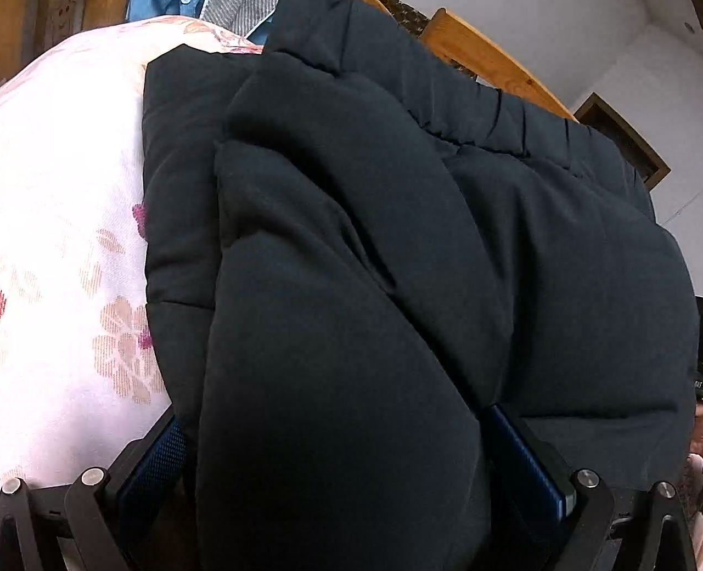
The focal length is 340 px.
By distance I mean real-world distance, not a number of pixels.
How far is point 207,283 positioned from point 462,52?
41.1 centimetres

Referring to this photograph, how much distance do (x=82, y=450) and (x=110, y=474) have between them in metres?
0.03

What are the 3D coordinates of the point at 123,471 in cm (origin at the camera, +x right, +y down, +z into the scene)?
(-5.5, 4.5, 5.7)

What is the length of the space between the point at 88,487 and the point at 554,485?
109mm

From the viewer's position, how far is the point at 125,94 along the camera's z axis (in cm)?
14.0

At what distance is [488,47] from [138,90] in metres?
0.39

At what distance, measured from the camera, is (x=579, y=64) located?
1881 mm

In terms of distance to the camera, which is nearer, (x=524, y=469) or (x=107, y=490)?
(x=107, y=490)

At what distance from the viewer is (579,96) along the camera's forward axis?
220.6cm

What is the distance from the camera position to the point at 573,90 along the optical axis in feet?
7.02

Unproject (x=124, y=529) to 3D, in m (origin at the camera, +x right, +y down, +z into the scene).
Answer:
(-0.050, 0.053, 0.046)

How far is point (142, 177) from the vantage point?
12.0 cm

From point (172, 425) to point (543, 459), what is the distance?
10.3cm

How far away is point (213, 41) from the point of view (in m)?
0.20

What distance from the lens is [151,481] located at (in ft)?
0.21

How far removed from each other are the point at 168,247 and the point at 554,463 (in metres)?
0.13

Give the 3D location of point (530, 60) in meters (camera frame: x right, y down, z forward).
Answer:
(1.385, -1.747, 1.846)

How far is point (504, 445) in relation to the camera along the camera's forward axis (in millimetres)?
86

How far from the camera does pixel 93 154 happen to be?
11.3 centimetres
